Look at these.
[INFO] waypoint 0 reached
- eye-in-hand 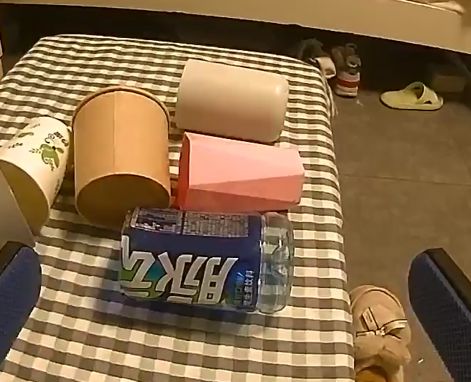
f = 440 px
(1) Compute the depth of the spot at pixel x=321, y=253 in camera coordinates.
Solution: ~35.6 cm
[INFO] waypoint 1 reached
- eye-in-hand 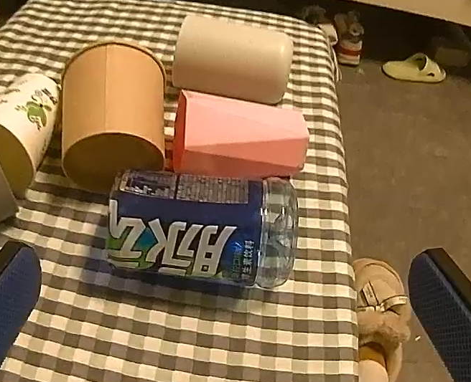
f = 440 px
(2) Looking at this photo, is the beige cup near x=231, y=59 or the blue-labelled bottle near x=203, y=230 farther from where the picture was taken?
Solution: the beige cup
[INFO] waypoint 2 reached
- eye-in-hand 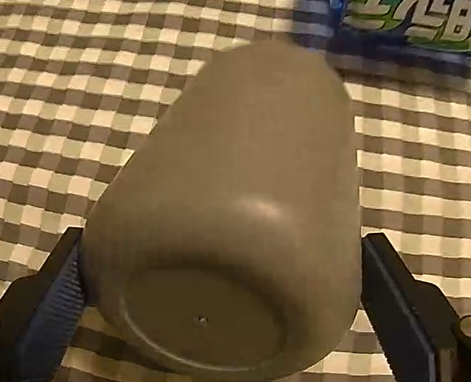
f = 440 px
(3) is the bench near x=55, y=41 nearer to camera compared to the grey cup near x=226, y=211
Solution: nope
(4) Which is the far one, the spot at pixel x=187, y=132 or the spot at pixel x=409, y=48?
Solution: the spot at pixel x=409, y=48
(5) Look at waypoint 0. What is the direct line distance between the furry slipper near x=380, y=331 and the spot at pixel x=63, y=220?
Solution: ~51.7 cm
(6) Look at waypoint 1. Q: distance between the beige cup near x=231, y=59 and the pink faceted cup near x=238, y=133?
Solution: ~9.3 cm
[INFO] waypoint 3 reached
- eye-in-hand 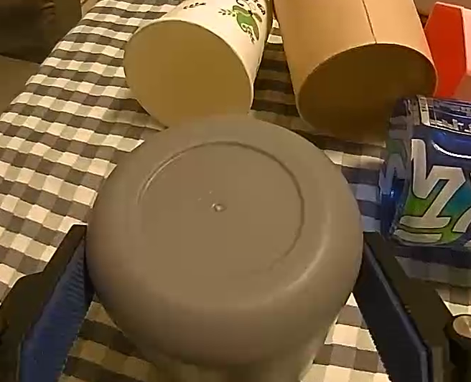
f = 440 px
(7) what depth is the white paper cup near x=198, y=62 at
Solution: ~20.6 cm
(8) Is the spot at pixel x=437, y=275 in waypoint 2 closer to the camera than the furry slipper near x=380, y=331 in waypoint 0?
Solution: yep
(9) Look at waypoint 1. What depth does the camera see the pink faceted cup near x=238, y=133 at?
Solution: ~31.1 cm
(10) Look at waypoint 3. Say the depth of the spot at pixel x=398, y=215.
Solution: ~16.1 cm
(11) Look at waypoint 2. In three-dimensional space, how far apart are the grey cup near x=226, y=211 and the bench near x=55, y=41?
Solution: ~19.1 cm
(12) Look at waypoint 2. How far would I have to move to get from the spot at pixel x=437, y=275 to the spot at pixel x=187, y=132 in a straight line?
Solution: ~13.6 cm
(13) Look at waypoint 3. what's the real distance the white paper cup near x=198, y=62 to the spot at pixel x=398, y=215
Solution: ~11.6 cm
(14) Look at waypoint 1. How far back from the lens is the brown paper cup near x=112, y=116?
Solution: ~27.8 cm
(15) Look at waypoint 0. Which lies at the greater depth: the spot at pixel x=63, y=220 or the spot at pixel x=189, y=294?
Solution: the spot at pixel x=63, y=220
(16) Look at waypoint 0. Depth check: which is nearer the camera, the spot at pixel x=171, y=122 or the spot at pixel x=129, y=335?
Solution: the spot at pixel x=129, y=335
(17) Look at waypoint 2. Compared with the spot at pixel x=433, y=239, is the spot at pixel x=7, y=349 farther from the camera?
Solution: nope
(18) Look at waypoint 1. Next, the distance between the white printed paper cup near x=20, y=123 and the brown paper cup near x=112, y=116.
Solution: ~7.1 cm
